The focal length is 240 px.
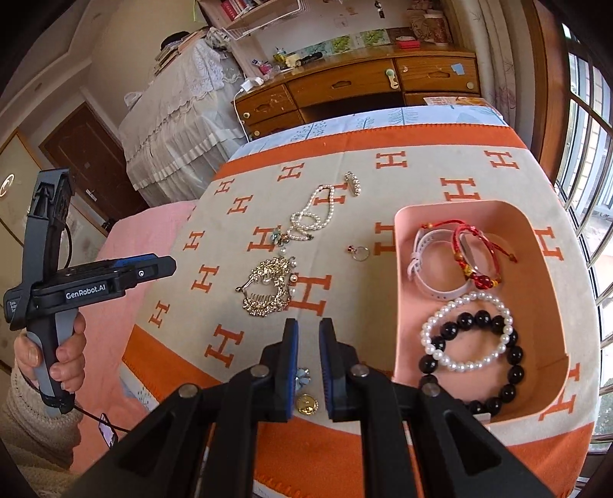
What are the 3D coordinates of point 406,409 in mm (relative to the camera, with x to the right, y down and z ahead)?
(33, 49, 62)

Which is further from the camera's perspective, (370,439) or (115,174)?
(115,174)

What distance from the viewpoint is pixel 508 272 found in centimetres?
15.6

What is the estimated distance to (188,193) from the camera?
1578mm

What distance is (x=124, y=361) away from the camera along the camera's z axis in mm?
307

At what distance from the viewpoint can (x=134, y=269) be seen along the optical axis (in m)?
0.157

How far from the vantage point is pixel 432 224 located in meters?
0.192

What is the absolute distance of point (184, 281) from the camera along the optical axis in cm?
34.3

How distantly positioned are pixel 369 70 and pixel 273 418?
1.059 m

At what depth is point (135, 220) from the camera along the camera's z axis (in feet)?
3.761

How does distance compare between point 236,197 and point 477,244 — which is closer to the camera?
point 477,244

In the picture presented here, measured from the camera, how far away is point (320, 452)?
146 millimetres

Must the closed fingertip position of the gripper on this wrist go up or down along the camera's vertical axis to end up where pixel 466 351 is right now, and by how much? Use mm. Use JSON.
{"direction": "down", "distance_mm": 32}

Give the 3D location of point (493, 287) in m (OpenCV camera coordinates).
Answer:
(0.164, 0.021, 0.158)

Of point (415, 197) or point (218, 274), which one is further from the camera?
point (218, 274)

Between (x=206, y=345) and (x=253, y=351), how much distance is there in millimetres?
73

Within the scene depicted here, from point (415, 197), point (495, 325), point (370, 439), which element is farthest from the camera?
point (415, 197)

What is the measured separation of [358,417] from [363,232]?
0.214 m

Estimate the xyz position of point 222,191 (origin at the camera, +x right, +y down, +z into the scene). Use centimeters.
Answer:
(-18.2, -15.6, 46.4)

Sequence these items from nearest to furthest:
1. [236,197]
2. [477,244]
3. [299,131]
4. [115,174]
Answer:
[477,244]
[236,197]
[299,131]
[115,174]

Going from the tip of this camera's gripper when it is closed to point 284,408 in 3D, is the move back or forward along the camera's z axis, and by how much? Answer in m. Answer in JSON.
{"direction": "back", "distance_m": 0.063}

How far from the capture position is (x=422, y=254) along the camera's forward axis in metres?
0.204

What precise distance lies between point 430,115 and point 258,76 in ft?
4.092

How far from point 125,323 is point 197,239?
546 mm

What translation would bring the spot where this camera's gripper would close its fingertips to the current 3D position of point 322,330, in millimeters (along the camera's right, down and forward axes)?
(6, -4, -19)

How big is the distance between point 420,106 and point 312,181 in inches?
12.52

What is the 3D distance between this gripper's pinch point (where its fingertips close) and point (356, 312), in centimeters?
9.0
